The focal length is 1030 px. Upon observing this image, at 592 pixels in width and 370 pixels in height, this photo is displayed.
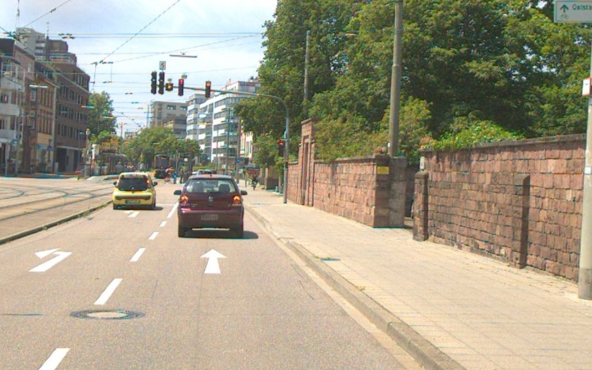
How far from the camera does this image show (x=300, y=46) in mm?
65243

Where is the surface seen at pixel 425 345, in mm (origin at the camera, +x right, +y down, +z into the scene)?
(1064, 1262, 8565)

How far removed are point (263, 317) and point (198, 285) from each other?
3178mm

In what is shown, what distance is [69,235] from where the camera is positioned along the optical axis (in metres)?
23.8

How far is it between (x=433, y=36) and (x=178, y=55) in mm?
18542

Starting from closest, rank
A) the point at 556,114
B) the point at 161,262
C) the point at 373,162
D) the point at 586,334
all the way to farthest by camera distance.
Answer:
1. the point at 586,334
2. the point at 161,262
3. the point at 373,162
4. the point at 556,114

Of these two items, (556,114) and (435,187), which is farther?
(556,114)

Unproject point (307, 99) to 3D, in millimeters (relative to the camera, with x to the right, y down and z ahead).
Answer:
(733, -5217, 65903)

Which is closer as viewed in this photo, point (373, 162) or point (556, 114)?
point (373, 162)

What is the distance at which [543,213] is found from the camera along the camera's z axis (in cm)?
1579

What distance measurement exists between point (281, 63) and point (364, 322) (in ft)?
184

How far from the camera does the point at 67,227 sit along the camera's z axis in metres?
27.9

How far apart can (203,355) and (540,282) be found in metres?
6.77

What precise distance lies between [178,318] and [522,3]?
47.8 meters

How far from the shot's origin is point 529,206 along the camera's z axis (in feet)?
54.3

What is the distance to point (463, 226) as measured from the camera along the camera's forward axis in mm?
20697

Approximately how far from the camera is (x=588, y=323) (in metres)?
10.1

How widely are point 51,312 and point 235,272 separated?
16.5 ft

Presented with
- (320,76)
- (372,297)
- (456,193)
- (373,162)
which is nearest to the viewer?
(372,297)

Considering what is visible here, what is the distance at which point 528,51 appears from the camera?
183ft

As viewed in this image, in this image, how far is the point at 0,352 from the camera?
833cm

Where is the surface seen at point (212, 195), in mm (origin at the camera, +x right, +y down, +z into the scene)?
(-1967, 240, 24239)

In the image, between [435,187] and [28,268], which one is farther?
[435,187]
